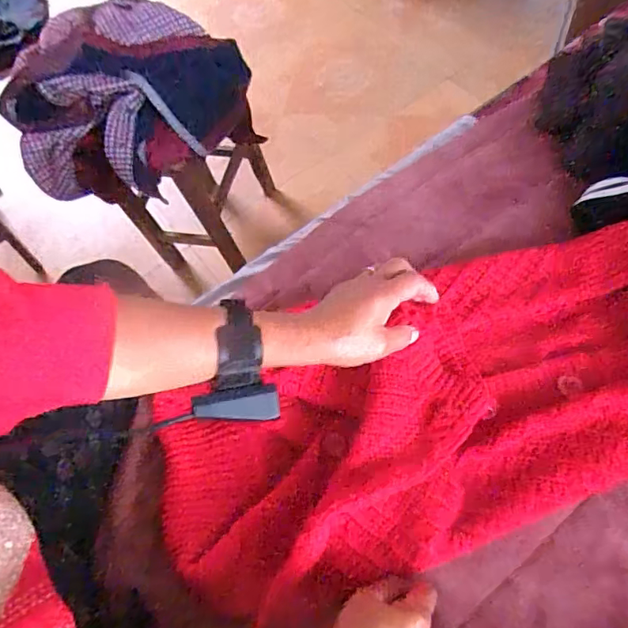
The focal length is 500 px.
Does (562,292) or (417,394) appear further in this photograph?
(562,292)

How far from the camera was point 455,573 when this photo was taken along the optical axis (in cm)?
45.2

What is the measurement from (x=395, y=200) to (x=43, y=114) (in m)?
0.757

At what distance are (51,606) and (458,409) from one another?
1.169 ft

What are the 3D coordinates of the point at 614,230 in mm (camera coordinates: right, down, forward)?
(344, -96, 536)

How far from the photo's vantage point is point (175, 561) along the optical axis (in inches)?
18.46

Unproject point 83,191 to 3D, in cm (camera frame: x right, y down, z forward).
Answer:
(-47.2, -25.2, 110.8)

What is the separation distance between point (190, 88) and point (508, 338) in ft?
2.939

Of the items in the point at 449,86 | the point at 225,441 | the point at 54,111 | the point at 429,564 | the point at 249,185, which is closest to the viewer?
the point at 429,564

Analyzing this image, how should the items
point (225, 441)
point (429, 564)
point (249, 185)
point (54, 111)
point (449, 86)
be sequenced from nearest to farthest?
1. point (429, 564)
2. point (225, 441)
3. point (54, 111)
4. point (249, 185)
5. point (449, 86)

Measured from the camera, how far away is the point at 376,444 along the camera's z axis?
18.59 inches

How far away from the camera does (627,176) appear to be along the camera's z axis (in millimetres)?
551

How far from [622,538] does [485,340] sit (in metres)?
0.240

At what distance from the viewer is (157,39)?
1.038 meters

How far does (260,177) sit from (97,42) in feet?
1.826

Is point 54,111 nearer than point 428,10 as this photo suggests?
Yes

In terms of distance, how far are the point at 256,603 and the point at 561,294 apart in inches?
17.64

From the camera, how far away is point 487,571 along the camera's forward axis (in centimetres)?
45.2

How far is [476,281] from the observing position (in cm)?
55.4

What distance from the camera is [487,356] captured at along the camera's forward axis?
20.67 inches

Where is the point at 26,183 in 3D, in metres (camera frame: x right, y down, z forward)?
(-1.139, -0.518, 2.168)

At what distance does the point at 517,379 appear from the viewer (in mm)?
513

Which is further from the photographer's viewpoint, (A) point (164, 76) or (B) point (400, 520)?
(A) point (164, 76)
